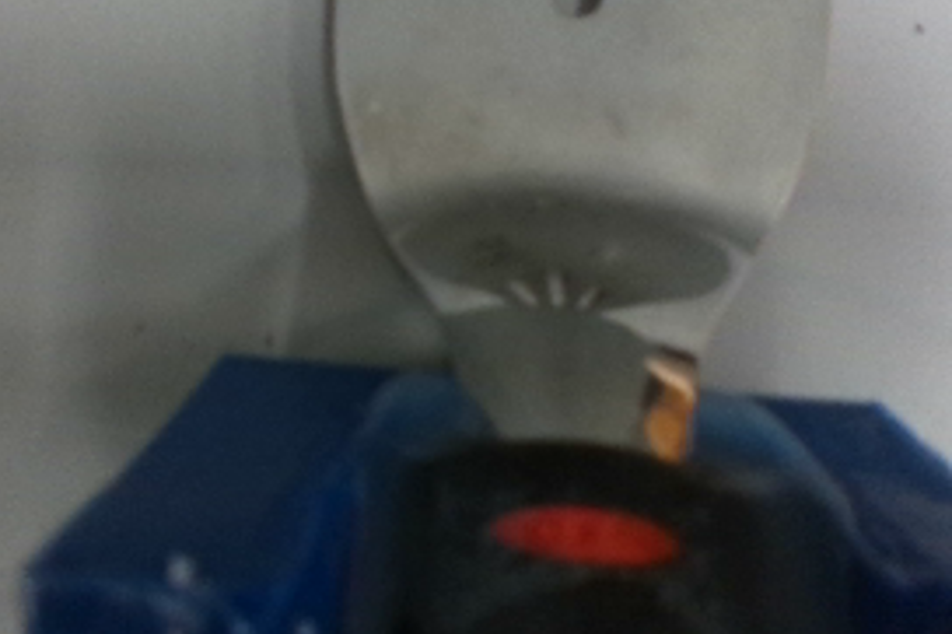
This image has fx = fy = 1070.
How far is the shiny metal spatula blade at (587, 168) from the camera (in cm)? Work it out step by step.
Physical span ~ 3.5 cm
Edges: (358, 168), (799, 168)
Apparent span = 799 - 358 = 441 px
Distance from the camera = focal length * physical span / apparent span = 1070 * 3.5 / 441 = 8.5 cm
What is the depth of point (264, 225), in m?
0.10
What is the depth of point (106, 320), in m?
0.09
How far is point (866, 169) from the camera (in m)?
0.09
